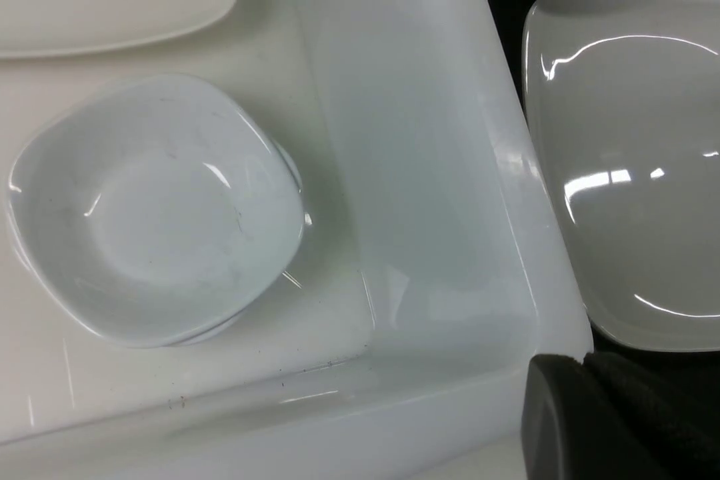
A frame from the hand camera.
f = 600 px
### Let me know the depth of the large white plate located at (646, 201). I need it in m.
0.399 m

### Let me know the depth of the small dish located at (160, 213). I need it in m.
0.301 m

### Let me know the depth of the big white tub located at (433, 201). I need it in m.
0.257 m

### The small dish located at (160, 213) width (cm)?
12.5 cm

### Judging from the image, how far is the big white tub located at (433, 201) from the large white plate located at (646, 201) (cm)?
21.5 cm

